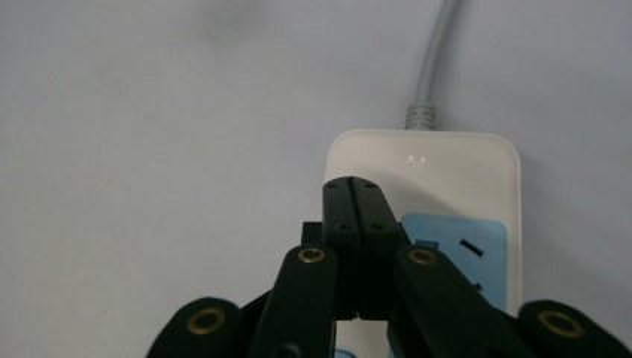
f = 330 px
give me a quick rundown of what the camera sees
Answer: A black gripper with its jaws closed reaches in from the bottom, over a white power strip with light blue socket panels. A grey cord runs from the strip up to the top edge. Everything sits on a plain, pale surface.
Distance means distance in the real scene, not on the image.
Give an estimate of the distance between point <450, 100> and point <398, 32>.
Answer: roughly 50 millimeters
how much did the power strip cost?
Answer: Can't tell its price from a photo.
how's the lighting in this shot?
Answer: Somewhat dim and flat, with soft shadows.
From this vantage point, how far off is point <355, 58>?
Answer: roughly 175 millimeters
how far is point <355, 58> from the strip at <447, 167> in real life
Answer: roughly 87 millimeters
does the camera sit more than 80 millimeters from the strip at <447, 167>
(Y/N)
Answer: Y
